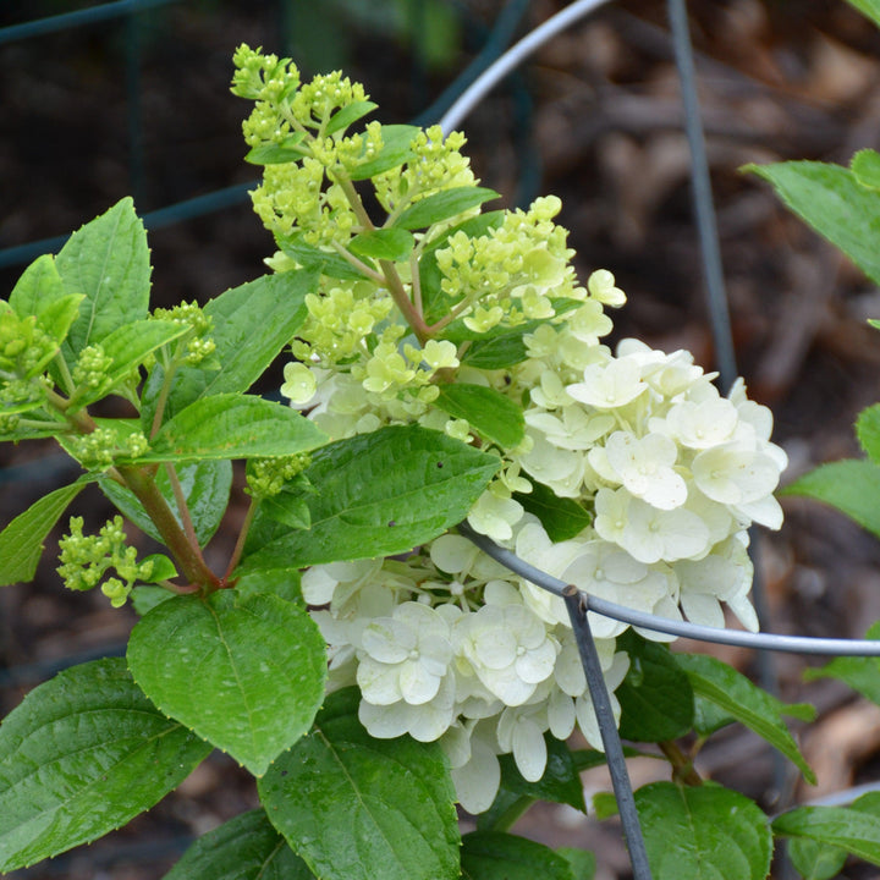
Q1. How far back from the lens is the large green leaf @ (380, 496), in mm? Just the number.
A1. 488

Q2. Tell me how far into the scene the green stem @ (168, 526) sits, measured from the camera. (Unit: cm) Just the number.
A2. 48.9

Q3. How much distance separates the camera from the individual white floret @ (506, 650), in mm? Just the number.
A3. 481

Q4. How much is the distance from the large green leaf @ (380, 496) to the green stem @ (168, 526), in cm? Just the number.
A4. 6.1

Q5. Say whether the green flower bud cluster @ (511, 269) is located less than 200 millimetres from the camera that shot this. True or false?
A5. false

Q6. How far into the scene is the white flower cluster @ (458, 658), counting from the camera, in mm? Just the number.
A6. 491

